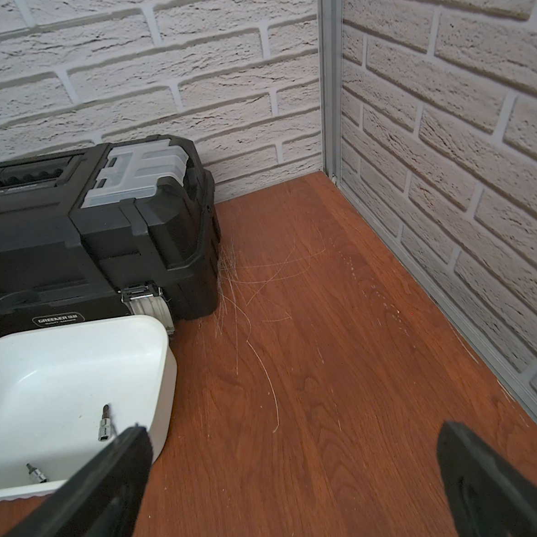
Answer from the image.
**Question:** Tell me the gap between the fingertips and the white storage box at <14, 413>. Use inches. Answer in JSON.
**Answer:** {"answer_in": 17.6}

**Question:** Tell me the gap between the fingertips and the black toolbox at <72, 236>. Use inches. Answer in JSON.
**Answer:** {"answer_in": 13.0}

